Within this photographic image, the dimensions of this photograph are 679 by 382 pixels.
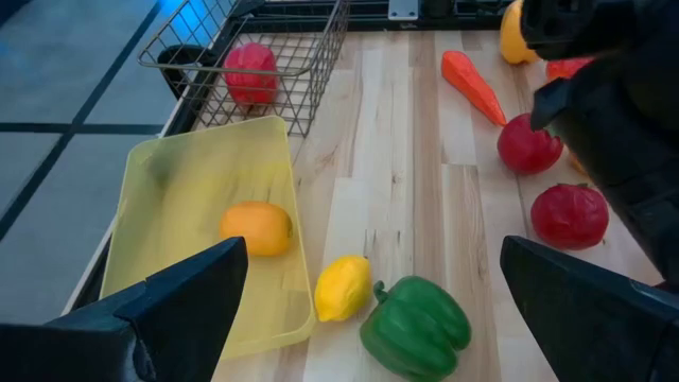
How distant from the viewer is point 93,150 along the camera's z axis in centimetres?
171.8

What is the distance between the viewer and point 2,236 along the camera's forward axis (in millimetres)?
1480

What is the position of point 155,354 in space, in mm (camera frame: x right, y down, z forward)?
(-35, 30, 64)

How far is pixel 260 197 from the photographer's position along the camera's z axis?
16.87 inches

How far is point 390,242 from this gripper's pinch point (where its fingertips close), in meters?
0.28

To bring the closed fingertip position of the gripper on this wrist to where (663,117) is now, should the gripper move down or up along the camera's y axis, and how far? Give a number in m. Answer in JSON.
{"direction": "up", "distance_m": 0.053}

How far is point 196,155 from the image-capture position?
1.421 ft

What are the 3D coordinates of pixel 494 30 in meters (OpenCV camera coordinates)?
(0.259, -0.280, 0.580)

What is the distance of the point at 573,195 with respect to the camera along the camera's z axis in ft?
1.06

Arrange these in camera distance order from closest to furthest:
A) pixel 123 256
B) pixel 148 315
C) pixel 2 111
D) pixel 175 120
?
1. pixel 148 315
2. pixel 123 256
3. pixel 175 120
4. pixel 2 111

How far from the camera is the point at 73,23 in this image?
8.217 feet

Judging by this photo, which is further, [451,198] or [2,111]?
[2,111]

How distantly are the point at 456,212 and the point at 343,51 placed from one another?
1.148ft

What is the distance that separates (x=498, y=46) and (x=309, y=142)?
35.4 cm

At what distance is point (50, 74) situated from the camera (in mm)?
2150

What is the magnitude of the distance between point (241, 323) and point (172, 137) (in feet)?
0.75

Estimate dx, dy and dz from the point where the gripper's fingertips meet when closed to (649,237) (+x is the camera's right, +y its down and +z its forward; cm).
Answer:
(14.9, 0.3, 6.6)

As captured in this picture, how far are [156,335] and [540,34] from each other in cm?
23.5

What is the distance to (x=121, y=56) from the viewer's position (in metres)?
2.20

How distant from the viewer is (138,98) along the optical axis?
1.93 metres

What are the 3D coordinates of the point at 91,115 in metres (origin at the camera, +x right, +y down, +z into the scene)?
(-1.388, -0.441, 1.881)

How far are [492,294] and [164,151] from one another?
15.92 inches

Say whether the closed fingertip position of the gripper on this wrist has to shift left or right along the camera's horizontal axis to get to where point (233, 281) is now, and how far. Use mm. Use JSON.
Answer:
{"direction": "left", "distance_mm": 41}

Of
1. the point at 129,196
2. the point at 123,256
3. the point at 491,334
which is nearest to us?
the point at 491,334

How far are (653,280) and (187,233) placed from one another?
496 mm

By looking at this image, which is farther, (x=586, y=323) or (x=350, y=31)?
(x=350, y=31)

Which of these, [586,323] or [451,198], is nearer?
[586,323]
